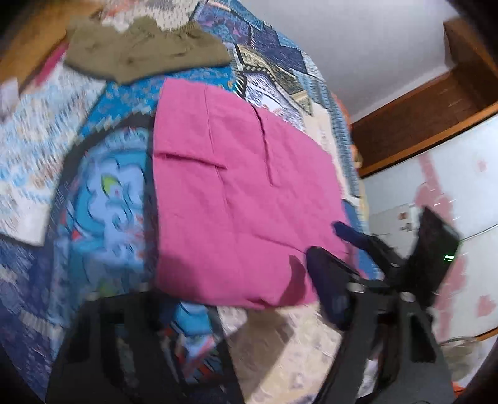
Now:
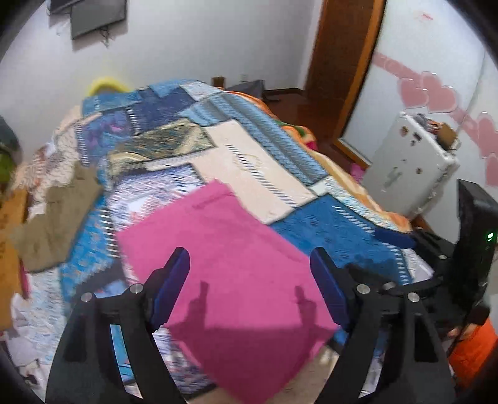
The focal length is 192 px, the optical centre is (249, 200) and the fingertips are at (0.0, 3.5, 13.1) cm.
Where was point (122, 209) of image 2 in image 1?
[256, 94]
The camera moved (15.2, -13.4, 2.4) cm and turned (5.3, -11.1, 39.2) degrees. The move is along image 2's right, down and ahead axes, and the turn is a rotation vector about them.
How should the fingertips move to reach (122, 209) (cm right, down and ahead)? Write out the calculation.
Match in image 1: (256, 94)
Lens distortion: too large to triangulate
Depth by eye: about 24.0 cm
Right of the camera: about -19.0 cm
Down from the camera: about 1.4 cm
From the fingertips = (right, down, depth) - fingertips = (-19.0, 1.4, 24.0) - (0.0, 3.5, 13.1) = (-19.0, -2.1, 10.9) cm
Between the fingers? no
